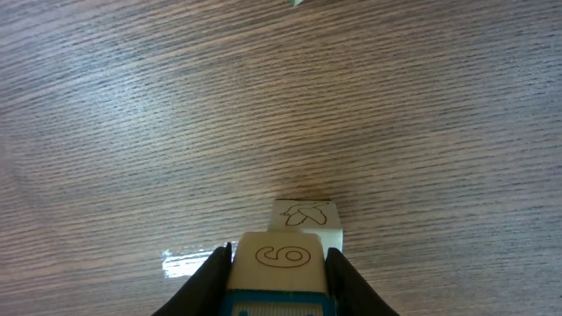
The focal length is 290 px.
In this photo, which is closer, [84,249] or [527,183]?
[527,183]

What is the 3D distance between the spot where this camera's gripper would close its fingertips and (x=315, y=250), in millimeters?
13

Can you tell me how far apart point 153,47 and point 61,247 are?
4.93 inches

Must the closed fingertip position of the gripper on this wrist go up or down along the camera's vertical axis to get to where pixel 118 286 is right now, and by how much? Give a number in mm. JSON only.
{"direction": "down", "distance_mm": 41}

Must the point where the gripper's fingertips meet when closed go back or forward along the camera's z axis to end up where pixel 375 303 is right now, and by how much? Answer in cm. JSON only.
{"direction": "back", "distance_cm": 3.5}

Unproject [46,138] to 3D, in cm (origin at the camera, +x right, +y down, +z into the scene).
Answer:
(-11.8, -1.0, 14.3)

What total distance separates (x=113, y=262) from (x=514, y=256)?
21.5 centimetres

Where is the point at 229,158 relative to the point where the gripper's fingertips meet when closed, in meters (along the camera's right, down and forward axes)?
(-0.024, -0.034, 0.044)

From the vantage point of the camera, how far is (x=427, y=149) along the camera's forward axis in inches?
5.18

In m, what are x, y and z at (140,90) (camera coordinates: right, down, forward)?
(-0.065, -0.031, 0.133)

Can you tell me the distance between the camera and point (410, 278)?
151 millimetres

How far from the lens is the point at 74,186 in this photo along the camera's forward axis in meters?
0.150

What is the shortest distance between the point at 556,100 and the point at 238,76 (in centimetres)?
13.9

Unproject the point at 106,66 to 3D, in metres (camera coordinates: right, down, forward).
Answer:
(-0.080, -0.042, 0.131)

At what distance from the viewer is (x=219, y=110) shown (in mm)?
133

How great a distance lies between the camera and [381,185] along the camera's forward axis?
0.452ft

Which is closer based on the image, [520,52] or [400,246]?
[520,52]

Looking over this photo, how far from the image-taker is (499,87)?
12.2cm

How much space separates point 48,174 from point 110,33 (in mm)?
82

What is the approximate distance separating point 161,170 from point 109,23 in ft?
0.233

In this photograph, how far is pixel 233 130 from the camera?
0.443ft

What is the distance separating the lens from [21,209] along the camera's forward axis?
0.510 ft

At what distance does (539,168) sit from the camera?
130 mm

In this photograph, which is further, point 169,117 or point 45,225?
point 45,225

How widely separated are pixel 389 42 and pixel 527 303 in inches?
6.11
